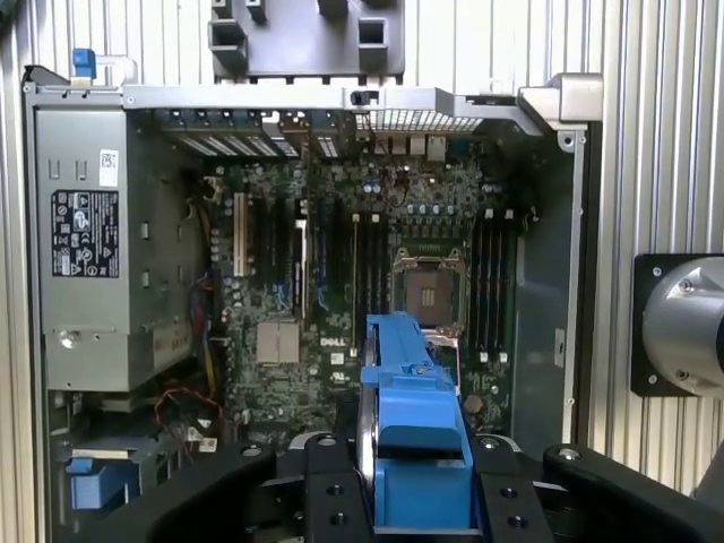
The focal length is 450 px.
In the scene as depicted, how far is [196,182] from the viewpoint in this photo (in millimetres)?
440

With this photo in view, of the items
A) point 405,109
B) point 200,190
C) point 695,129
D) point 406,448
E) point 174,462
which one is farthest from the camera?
point 695,129

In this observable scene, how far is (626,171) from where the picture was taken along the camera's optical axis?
48.1cm

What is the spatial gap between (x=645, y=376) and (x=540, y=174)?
0.27m

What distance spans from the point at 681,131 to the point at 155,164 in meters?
0.53

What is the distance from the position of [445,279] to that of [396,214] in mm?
86

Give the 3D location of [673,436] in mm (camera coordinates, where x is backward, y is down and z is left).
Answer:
(-509, 182, -359)

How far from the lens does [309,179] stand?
415 mm

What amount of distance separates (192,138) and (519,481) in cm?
38.0

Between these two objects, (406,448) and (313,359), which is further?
(313,359)

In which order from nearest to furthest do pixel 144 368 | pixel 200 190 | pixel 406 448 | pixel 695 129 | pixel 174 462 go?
1. pixel 406 448
2. pixel 144 368
3. pixel 174 462
4. pixel 200 190
5. pixel 695 129

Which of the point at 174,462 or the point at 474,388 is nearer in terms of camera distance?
the point at 174,462

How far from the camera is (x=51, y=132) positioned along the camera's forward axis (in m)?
0.32

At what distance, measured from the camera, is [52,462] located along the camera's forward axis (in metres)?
0.35

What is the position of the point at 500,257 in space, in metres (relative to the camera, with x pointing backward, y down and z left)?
(-0.472, -0.022, -0.147)

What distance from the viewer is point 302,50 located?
472 mm

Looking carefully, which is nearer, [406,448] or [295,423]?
[406,448]

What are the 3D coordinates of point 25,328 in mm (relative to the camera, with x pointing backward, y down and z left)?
(-504, 58, 382)

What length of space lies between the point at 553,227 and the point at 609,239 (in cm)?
15.9

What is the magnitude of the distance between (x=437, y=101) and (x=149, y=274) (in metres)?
0.26

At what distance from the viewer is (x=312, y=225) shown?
16.86 inches

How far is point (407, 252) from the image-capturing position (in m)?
0.47

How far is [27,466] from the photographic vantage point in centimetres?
51.8
